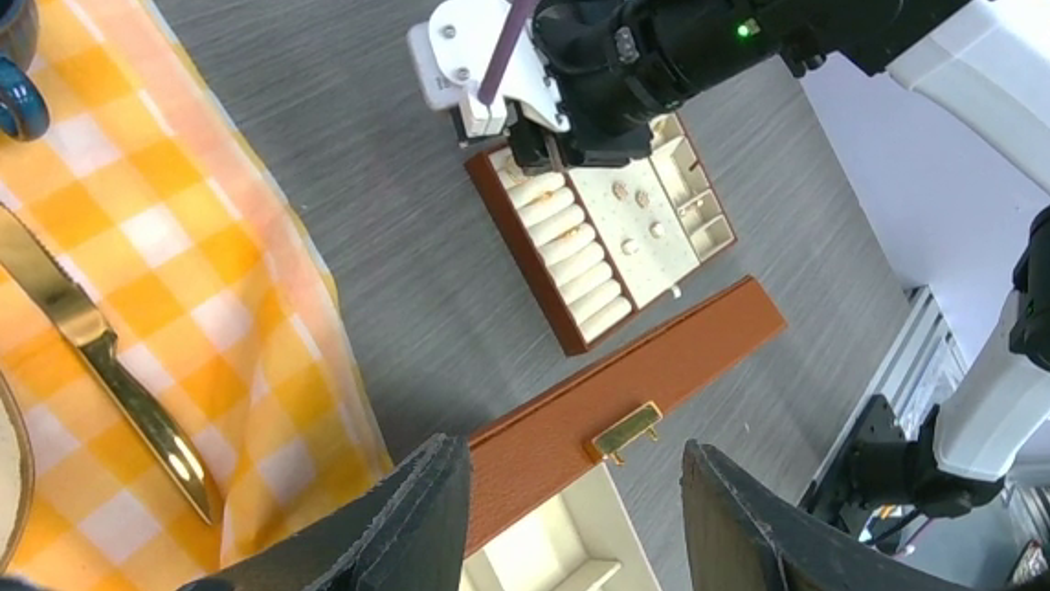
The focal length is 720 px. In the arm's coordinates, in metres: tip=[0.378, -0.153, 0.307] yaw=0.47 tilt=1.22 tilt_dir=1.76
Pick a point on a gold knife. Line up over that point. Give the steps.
Gold knife: pixel (26, 259)
Where the gripper would land: (256, 502)
Offset right in the picture: about -0.104 m
Offset up in the picture: about 0.108 m
Picture right, in the arm's axes = (cos(yaw), sin(yaw)) = (cos(0.47), sin(0.47)) = (0.892, 0.453)
Picture up, in the arm's axes = (-sin(yaw), cos(yaw)) = (-0.453, 0.892)
Move = offset right * picture right + offset up * picture up = -0.104 * (0.892, 0.453) + 0.108 * (-0.453, 0.892) = (-0.142, 0.049) m
New position = tip + move = (0.378, -0.153) + (-0.142, 0.049) = (0.236, -0.104) m
Length of the move = sqrt((-0.142)^2 + 0.049^2) = 0.150 m
Lined up before the move (within 0.02 m)? 0.150 >= 0.02, so no
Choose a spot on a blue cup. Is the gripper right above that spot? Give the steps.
Blue cup: pixel (22, 103)
Where the gripper would land: (256, 502)
Offset right in the picture: about -0.114 m
Offset up in the picture: about 0.158 m
Picture right, in the arm's axes = (cos(yaw), sin(yaw)) = (cos(0.47), sin(0.47)) = (0.892, 0.453)
Picture up, in the arm's axes = (-sin(yaw), cos(yaw)) = (-0.453, 0.892)
Move = offset right * picture right + offset up * picture up = -0.114 * (0.892, 0.453) + 0.158 * (-0.453, 0.892) = (-0.173, 0.089) m
New position = tip + move = (0.378, -0.153) + (-0.173, 0.089) = (0.205, -0.064) m
Length of the move = sqrt((-0.173)^2 + 0.089^2) = 0.195 m
Lined up (within 0.02 m)? 0.195 >= 0.02, so no
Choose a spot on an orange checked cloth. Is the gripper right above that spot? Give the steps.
Orange checked cloth: pixel (144, 191)
Where the gripper would land: (256, 502)
Offset right in the picture: about -0.063 m
Offset up in the picture: about 0.153 m
Picture right, in the arm's axes = (cos(yaw), sin(yaw)) = (cos(0.47), sin(0.47)) = (0.892, 0.453)
Picture up, in the arm's axes = (-sin(yaw), cos(yaw)) = (-0.453, 0.892)
Move = offset right * picture right + offset up * picture up = -0.063 * (0.892, 0.453) + 0.153 * (-0.453, 0.892) = (-0.126, 0.108) m
New position = tip + move = (0.378, -0.153) + (-0.126, 0.108) = (0.252, -0.045) m
Length of the move = sqrt((-0.126)^2 + 0.108^2) = 0.166 m
Lined up (within 0.02 m)? 0.166 >= 0.02, so no
